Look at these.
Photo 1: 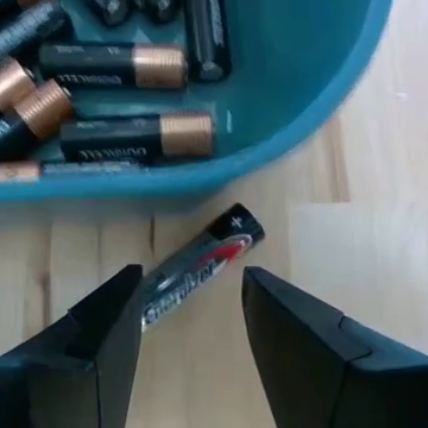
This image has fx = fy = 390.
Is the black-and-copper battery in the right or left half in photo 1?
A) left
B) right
A) left
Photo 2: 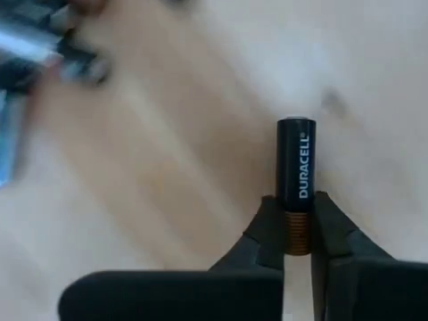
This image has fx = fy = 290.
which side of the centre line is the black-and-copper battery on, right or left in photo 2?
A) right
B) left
A) right
